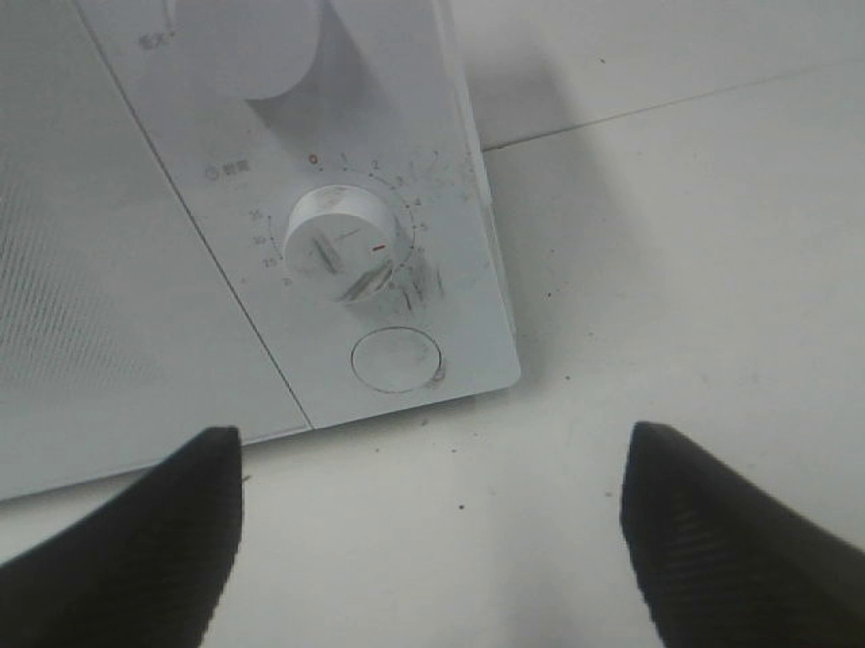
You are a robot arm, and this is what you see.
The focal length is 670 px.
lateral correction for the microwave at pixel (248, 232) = left
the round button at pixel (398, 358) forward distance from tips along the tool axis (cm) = 13.9
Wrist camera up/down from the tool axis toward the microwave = up
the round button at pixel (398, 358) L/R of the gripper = left
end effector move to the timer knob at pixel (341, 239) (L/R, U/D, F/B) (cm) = left: 2.7 / up: 1.3 / forward: 10.6
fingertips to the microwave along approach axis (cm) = 12.3
